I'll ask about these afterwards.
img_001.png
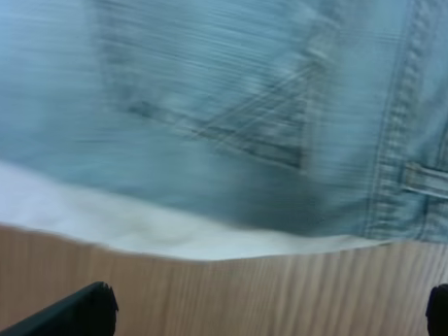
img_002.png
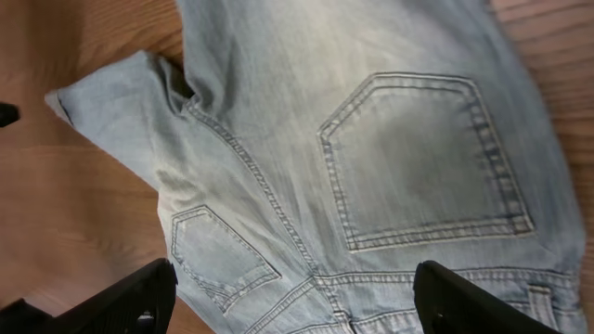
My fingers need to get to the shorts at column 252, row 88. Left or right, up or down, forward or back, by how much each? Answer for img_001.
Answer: Left 0.9 cm, up 4.4 cm, forward 9.5 cm
